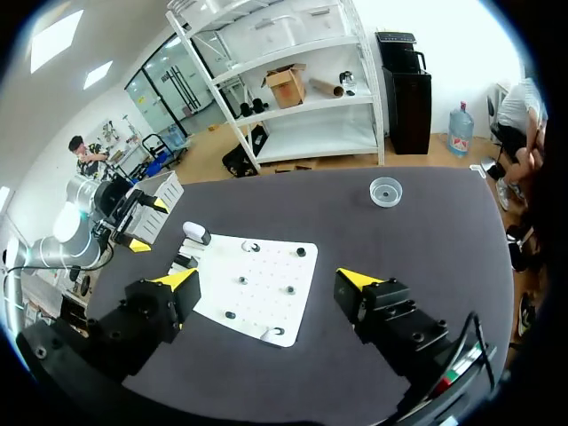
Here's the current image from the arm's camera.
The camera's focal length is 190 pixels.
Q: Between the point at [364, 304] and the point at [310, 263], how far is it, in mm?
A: Just about 202mm.
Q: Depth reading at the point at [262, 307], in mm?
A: About 243mm.
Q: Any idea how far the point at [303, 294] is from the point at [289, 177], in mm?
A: Roughly 258mm.
